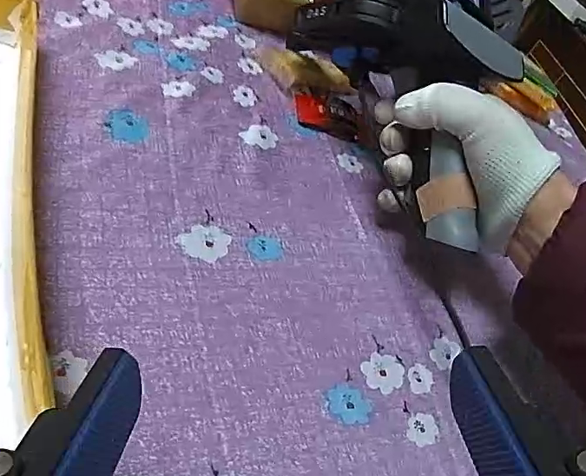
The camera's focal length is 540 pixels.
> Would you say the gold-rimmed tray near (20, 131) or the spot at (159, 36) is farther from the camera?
spot at (159, 36)
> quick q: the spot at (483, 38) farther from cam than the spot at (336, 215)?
no
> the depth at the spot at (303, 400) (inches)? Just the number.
8.7
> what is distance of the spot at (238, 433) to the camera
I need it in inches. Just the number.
7.7
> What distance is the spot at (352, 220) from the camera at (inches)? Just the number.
12.6
